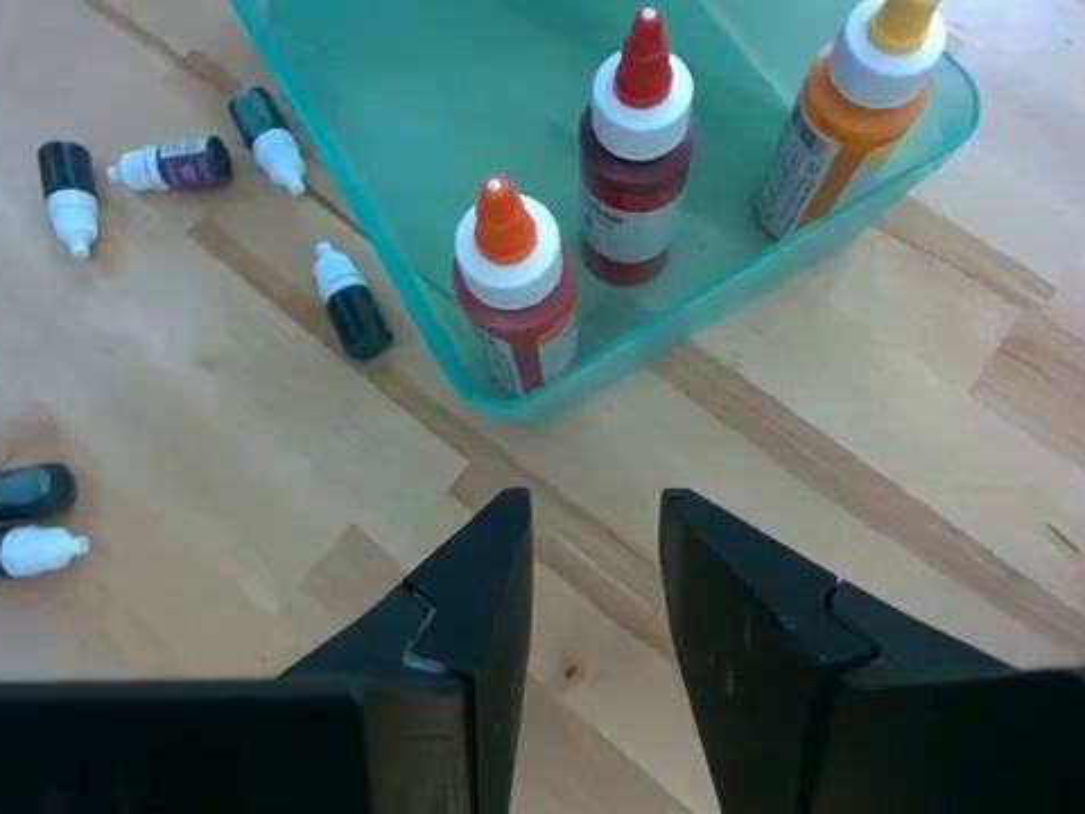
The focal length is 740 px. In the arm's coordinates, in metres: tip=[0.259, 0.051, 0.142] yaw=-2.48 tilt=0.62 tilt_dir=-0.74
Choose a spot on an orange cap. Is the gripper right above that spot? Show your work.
Orange cap: at (502, 218)
Where the gripper would land: (624, 565)
Gap right in the picture ≈ -0.025 m
Gap up in the picture ≈ 0.075 m
Picture right, in the arm's axes = (cos(yaw), sin(yaw)) = (cos(-2.48), sin(-2.48)) = (-0.789, -0.614)
Picture up, in the arm's axes = (-sin(yaw), cos(yaw)) = (0.614, -0.789)
Move = gap right · picture right + gap up · picture up = -0.025 · (-0.789, -0.614) + 0.075 · (0.614, -0.789) = (0.066, -0.044) m
Target = tip + move = (0.259, 0.051) + (0.066, -0.044) = (0.325, 0.007) m
Distance to move = √(0.066² + (-0.044)²) = 0.079 m
Lined up (within 0.02 m)? 0.079 ≥ 0.02, so no
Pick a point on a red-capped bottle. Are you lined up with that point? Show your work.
Red-capped bottle: at (638, 123)
Where the gripper would land: (624, 565)
Gap right in the picture ≈ 0.008 m
Gap up in the picture ≈ 0.111 m
Picture right, in the arm's axes = (cos(yaw), sin(yaw)) = (cos(-2.48), sin(-2.48)) = (-0.789, -0.614)
Picture up, in the arm's axes = (-sin(yaw), cos(yaw)) = (0.614, -0.789)
Move = gap right · picture right + gap up · picture up = 0.008 · (-0.789, -0.614) + 0.111 · (0.614, -0.789) = (0.062, -0.092) m
Target = tip + move = (0.259, 0.051) + (0.062, -0.092) = (0.321, -0.041) m
Distance to move = √(0.062² + (-0.092)²) = 0.111 m
Lined up (within 0.02 m)? 0.111 ≥ 0.02, so no
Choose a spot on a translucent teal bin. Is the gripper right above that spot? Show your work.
Translucent teal bin: at (437, 87)
Where the gripper would land: (624, 565)
Gap right in the picture ≈ -0.074 m
Gap up in the picture ≈ 0.198 m
Picture right, in the arm's axes = (cos(yaw), sin(yaw)) = (cos(-2.48), sin(-2.48)) = (-0.789, -0.614)
Picture up, in the arm's axes = (-sin(yaw), cos(yaw)) = (0.614, -0.789)
Move = gap right · picture right + gap up · picture up = -0.074 · (-0.789, -0.614) + 0.198 · (0.614, -0.789) = (0.180, -0.111) m
Target = tip + move = (0.259, 0.051) + (0.180, -0.111) = (0.439, -0.060) m
Distance to move = √(0.180² + (-0.111)²) = 0.211 m
Lined up (within 0.02 m)? 0.211 ≥ 0.02, so no
